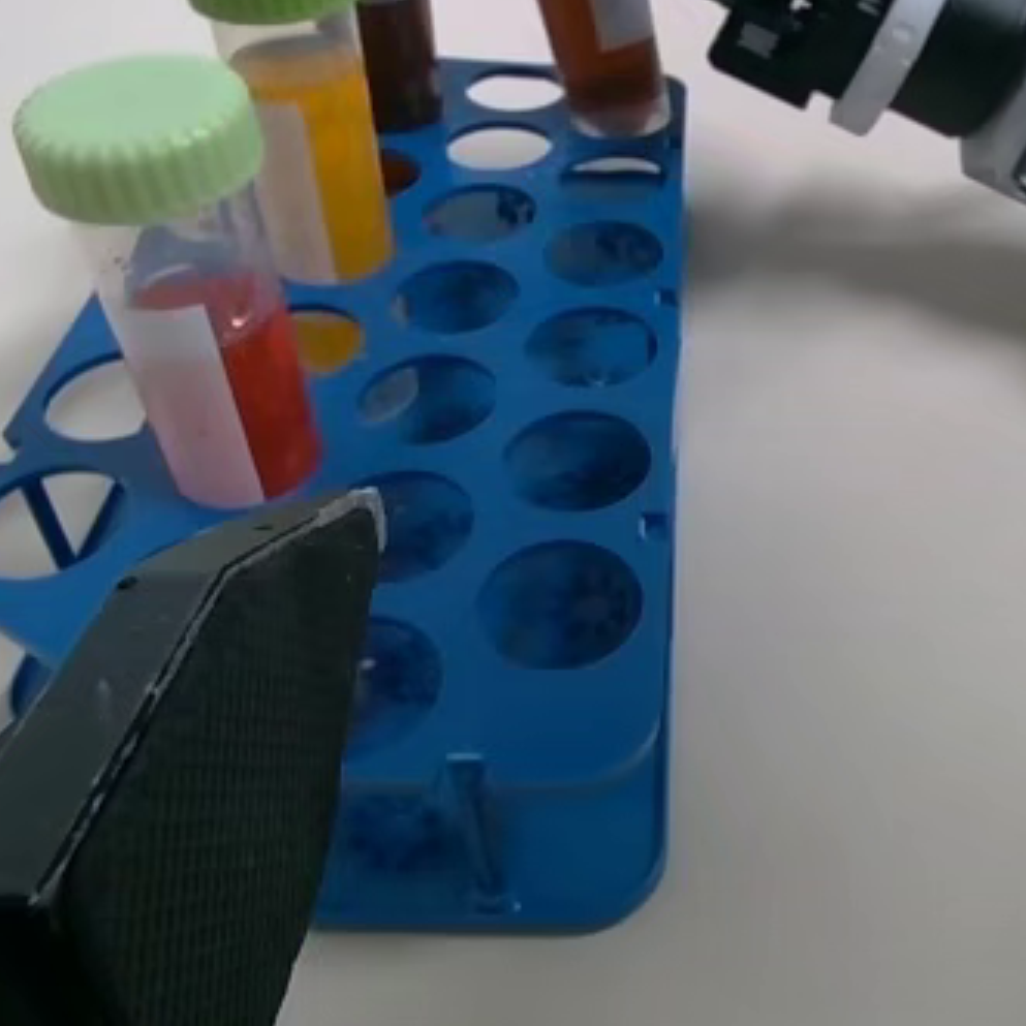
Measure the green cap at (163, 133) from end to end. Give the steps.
True size ≈ 3.3 cm
Edges: (25, 168), (254, 111)
Size in pixels = sqrt((254 - 25)^2 + (168 - 111)^2) = 236 px
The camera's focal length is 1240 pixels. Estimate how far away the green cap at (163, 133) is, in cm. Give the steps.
Depth = focal length * true size / size in pixels = 1240 * 3.3 / 236 = 17.3 cm
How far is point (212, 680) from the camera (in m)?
0.071
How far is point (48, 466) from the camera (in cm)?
22.7
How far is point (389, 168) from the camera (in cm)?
32.0
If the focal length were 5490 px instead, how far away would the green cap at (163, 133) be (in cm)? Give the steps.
Depth = focal length * true size / size in pixels = 5490 * 3.3 / 236 = 76.8 cm
